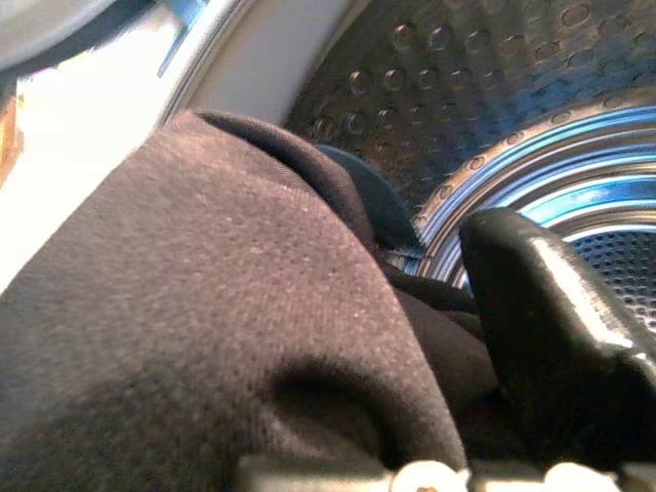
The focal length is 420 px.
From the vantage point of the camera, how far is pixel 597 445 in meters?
0.063

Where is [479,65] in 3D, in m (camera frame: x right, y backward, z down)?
(0.144, -0.395, -0.169)

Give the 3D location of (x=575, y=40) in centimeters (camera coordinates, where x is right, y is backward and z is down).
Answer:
(23.4, -39.0, -19.1)

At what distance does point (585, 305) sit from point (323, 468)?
4.4 centimetres

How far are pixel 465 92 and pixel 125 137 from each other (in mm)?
347

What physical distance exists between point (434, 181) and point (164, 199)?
0.527 m

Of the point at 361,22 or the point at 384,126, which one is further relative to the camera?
the point at 384,126

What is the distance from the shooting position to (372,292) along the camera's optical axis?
0.200 feet

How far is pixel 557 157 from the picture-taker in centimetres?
52.4

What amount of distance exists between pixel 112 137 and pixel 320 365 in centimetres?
19.3

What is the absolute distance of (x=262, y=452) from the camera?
5.6 centimetres

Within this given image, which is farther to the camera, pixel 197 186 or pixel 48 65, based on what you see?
pixel 48 65

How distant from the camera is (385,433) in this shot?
0.188 ft

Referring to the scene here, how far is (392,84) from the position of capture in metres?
0.368

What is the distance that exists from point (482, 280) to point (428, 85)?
0.358m

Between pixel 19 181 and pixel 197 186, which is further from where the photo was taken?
pixel 19 181

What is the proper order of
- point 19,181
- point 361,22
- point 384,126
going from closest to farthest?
point 19,181 < point 361,22 < point 384,126

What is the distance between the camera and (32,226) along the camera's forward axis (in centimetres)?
18.1

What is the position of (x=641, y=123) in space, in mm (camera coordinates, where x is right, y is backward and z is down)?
(367, -484, -138)

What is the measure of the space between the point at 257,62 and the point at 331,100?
0.109 m

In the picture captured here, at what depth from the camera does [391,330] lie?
0.059 m

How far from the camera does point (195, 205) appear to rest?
6.1 centimetres

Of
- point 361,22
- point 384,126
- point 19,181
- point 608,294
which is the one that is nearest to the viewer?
point 608,294
